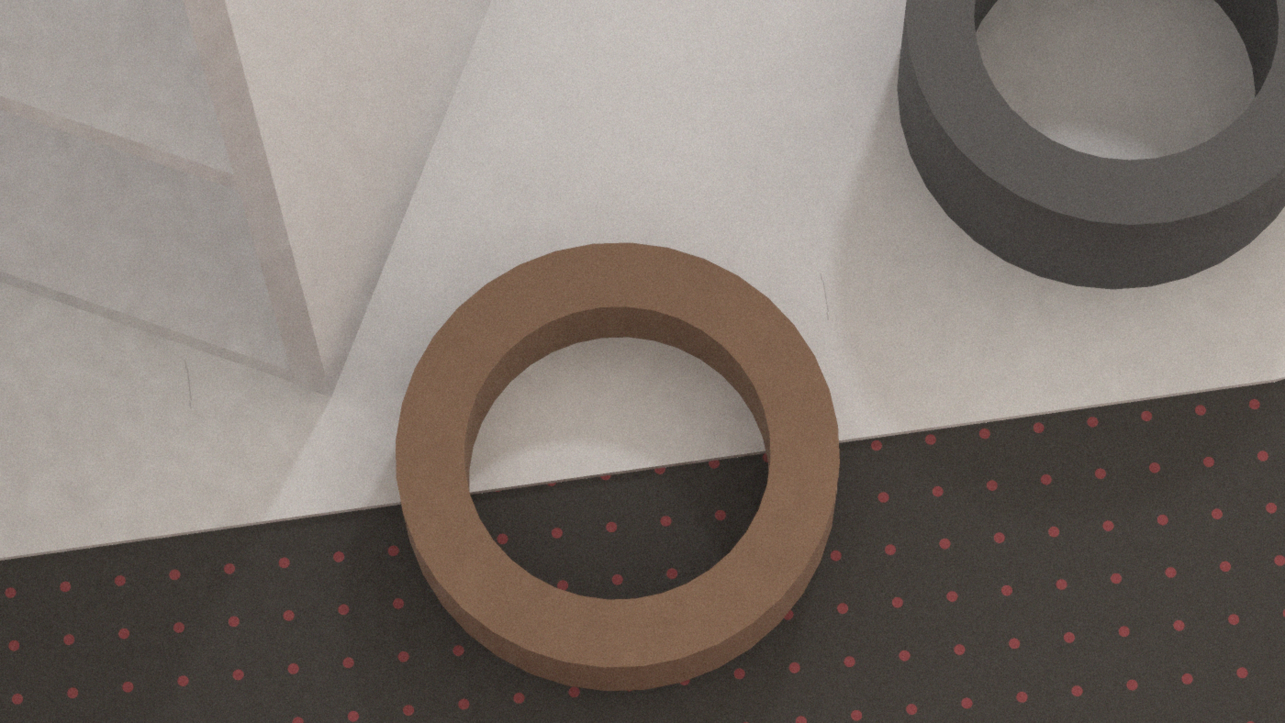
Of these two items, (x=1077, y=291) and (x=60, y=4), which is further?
(x=1077, y=291)

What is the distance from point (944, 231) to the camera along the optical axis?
1.099 m

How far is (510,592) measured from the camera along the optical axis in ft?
3.429

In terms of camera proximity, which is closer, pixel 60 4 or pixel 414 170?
pixel 60 4

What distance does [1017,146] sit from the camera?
1.054 m

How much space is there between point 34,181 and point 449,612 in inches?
6.14

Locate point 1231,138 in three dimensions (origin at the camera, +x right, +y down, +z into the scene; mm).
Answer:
(146, -55, 1054)

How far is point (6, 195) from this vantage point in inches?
43.09

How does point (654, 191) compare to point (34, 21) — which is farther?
point (654, 191)

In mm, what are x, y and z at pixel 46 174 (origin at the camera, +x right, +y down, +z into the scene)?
(-153, -48, 1096)

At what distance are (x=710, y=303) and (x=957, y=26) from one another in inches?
3.65

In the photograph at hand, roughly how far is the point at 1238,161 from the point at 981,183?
2.50 inches

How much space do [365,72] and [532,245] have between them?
0.378 ft

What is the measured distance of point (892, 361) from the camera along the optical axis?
108.8 centimetres

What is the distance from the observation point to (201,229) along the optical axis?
3.579ft

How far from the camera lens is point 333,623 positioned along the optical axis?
1070 mm

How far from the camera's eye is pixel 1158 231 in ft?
3.457

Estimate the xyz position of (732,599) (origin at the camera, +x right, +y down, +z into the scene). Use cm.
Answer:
(2.2, 5.8, 104.4)

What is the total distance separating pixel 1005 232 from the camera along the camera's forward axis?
1.078m

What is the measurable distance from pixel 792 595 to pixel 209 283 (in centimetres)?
16.9

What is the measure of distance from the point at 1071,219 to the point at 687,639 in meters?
0.140
